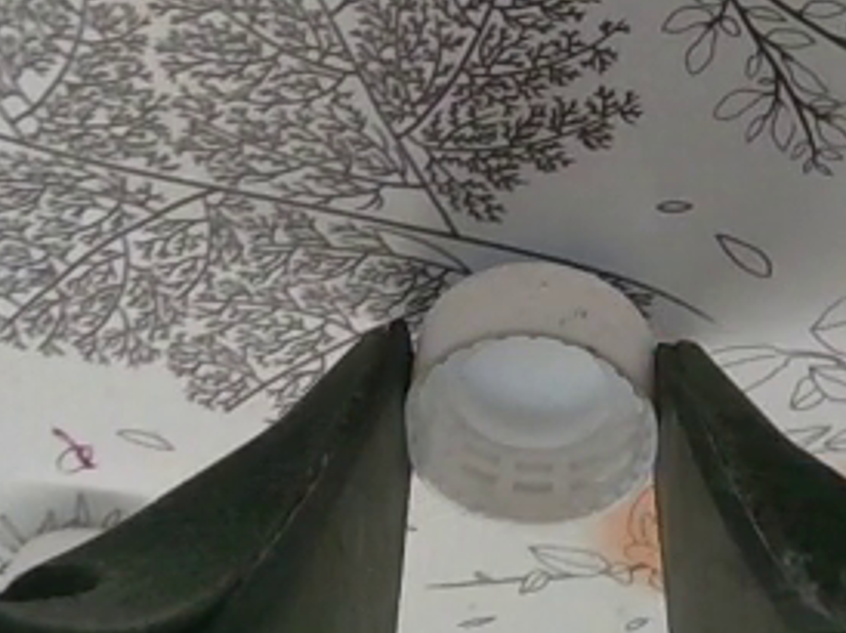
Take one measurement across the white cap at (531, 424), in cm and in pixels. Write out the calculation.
True span: about 3.2 cm
Edges: (531, 264), (531, 520)
Span in the image = 520 - 264 = 256 px
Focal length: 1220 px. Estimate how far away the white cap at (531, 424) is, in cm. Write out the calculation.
Distance = focal length * true span / span in the image = 1220 * 3.2 / 256 = 15.2 cm
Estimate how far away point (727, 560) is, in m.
0.086
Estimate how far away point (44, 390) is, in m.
0.166
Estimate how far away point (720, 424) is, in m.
0.110
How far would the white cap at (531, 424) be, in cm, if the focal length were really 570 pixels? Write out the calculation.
Distance = focal length * true span / span in the image = 570 * 3.2 / 256 = 7.1 cm
